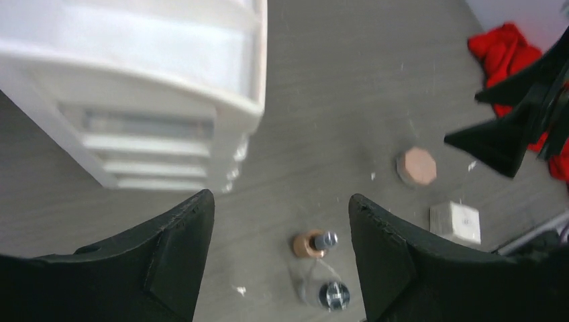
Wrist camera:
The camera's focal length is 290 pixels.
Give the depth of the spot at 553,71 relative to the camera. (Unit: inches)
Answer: approx. 11.2 inches
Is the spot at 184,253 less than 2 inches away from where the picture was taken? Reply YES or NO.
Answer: NO
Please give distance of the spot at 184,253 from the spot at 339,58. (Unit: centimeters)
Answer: approx. 53.9 centimeters
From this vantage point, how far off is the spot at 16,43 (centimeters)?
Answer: approx. 14.6 centimeters
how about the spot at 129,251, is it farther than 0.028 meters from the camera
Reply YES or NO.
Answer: YES
